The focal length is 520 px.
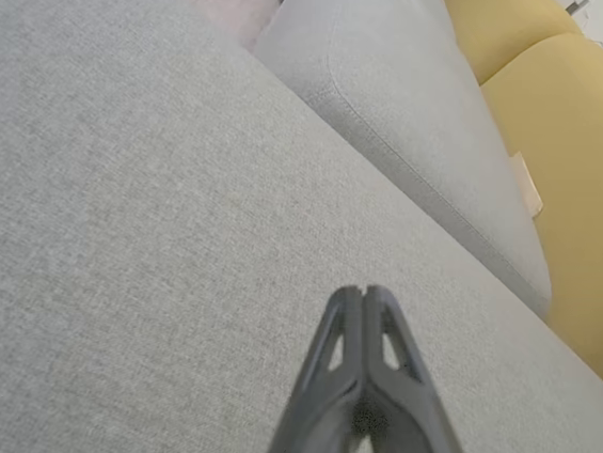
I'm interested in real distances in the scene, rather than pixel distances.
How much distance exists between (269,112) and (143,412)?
23.8 cm

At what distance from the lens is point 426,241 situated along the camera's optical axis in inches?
16.64

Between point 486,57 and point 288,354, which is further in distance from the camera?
point 486,57

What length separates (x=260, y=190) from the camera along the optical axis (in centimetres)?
28.9

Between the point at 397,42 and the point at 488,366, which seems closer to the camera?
the point at 488,366

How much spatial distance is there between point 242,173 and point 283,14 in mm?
956

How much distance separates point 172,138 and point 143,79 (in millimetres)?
40

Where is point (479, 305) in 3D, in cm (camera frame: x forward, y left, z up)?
(41.6, -14.7, -6.5)

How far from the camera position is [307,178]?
13.24 inches

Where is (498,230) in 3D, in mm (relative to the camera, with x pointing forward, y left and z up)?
(752, -294, -5)

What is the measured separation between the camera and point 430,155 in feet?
2.32

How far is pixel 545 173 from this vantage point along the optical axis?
112.0cm

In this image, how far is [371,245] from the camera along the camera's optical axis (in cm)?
34.1

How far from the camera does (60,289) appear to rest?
0.18m

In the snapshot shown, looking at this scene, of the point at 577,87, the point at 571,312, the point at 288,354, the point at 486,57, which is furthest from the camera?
the point at 486,57

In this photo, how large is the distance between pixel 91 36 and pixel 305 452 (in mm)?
262

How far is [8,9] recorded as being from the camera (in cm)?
24.5

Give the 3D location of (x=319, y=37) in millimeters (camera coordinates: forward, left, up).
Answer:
(750, -27, 264)

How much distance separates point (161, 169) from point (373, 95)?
1.587 ft

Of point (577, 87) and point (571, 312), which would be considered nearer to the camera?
point (571, 312)

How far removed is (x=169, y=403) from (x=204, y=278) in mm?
58

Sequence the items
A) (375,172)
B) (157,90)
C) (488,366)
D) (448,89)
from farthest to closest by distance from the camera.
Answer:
(448,89), (375,172), (488,366), (157,90)

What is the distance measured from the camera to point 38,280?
0.580 feet
